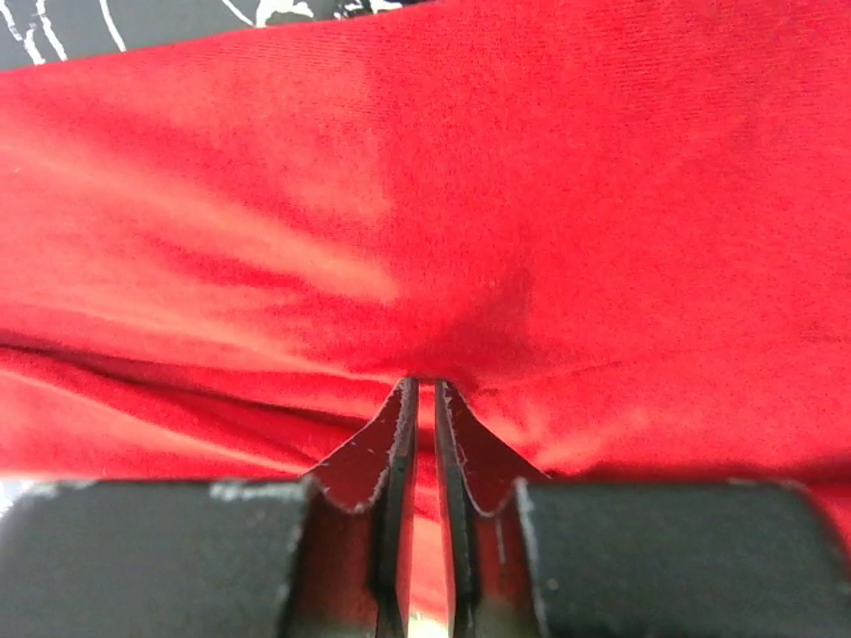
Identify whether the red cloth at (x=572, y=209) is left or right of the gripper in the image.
right
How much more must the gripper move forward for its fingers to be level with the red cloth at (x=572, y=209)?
roughly 1.7 cm
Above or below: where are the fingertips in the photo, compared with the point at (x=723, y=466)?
above
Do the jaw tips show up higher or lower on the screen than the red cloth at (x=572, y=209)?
lower
